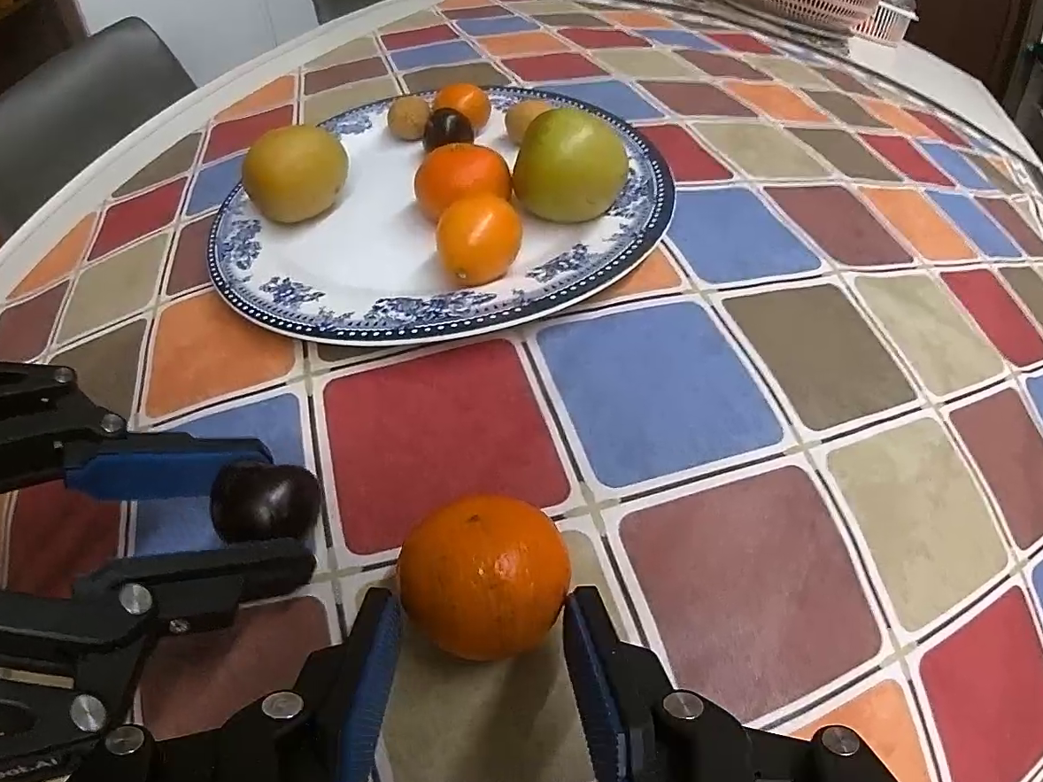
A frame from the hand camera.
In image coordinates where x increases rightward, what sign, negative or positive, does the horizontal displacement from the plum at <264, 503> to the orange at <485, 577> have?
[A] positive
[B] negative
Answer:
A
If you packed items into a bag while scanning the picture left to right, would the orange at <485, 577> go in after the plum at <264, 503>?
[A] yes
[B] no
Answer:
A
